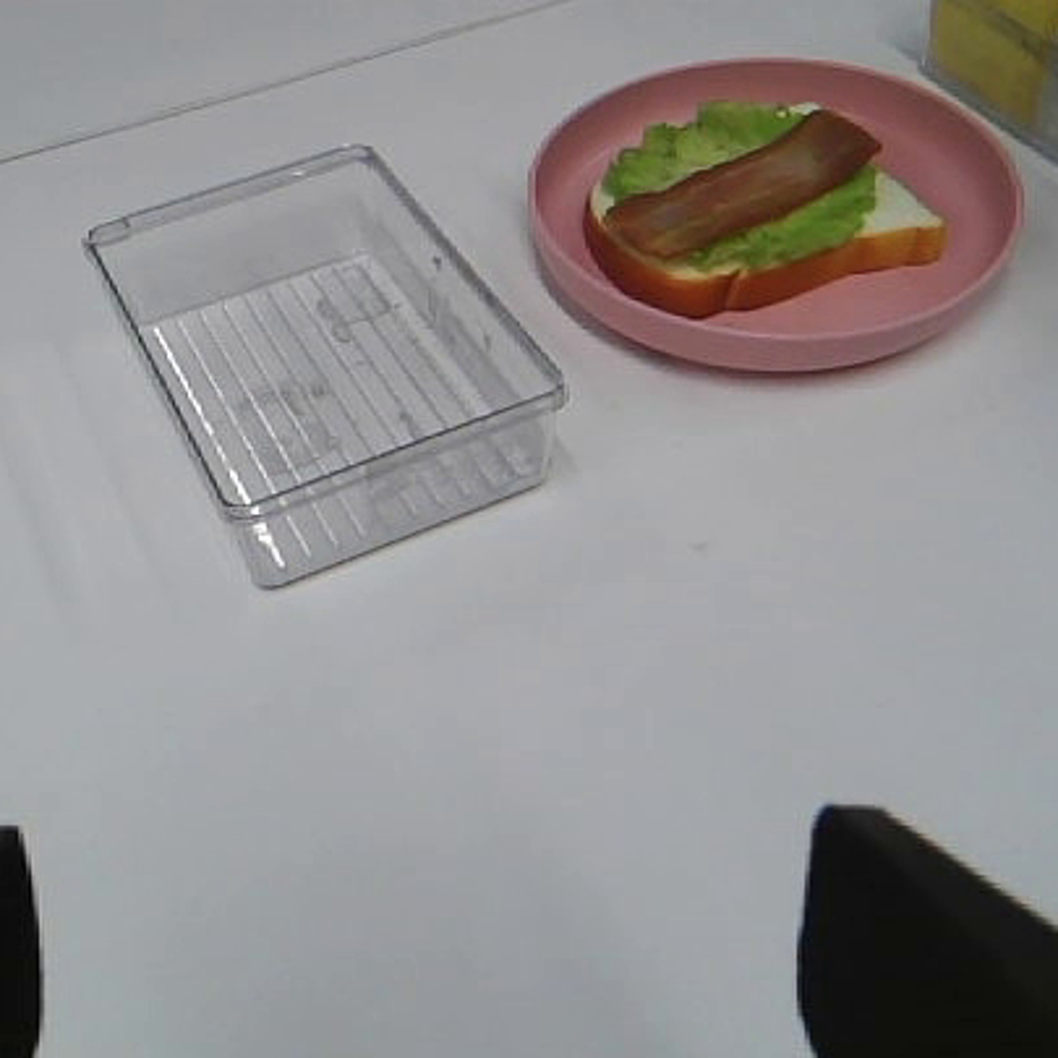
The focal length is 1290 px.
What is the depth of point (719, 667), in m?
0.438
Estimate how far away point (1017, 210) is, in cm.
54.1
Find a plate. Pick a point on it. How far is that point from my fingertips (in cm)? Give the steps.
Where the fingertips would meet: pixel (409, 906), depth ≈ 12.1 cm
Plate: pixel (941, 152), depth ≈ 59.0 cm
Ahead = object depth - fingertip depth = 59.0 - 12.1 = 46.9 cm
Right of the fingertips ≈ 24.1 cm
Down from the fingertips ≈ -22.0 cm
Distance = sqrt(ahead^2 + right^2 + down^2) = sqrt(46.9^2 + 24.1^2 + (-22.0)^2) = 57.1 cm
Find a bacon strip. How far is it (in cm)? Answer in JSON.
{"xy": [748, 192], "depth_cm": 55.9}
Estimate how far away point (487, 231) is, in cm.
61.2
